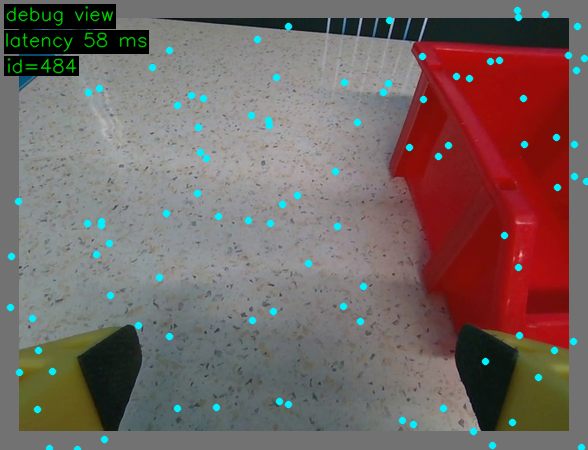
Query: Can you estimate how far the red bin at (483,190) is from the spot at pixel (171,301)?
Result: 0.153 m.
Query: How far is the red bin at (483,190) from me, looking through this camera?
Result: 0.133 m.
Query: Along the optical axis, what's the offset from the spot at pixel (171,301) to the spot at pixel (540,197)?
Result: 0.057 m.
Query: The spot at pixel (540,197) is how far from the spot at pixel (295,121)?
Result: 0.188 m.
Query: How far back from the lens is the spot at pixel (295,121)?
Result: 0.278 m.
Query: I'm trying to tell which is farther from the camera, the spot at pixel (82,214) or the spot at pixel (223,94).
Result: The spot at pixel (223,94).
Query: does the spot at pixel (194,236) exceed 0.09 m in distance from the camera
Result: Yes.
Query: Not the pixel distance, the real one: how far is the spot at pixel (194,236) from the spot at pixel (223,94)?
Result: 0.160 m.
